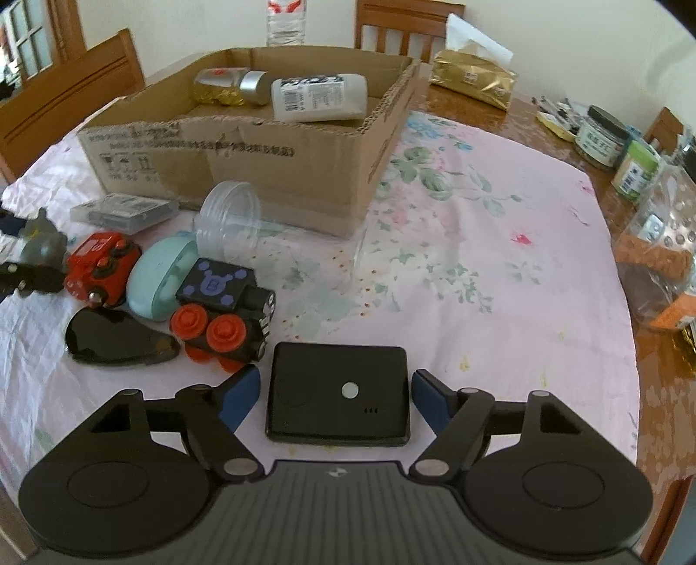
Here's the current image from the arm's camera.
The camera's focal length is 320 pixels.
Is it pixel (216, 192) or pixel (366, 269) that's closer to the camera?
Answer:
pixel (216, 192)
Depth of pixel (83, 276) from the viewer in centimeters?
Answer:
around 15.4 cm
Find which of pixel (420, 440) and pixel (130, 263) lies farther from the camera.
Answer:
pixel (130, 263)
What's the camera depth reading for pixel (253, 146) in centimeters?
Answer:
around 16.6 cm
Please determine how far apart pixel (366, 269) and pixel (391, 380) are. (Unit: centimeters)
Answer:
around 7.6 cm
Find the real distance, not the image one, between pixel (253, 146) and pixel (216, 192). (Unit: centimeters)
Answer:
around 3.4 cm
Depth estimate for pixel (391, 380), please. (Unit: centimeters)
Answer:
around 15.3 cm
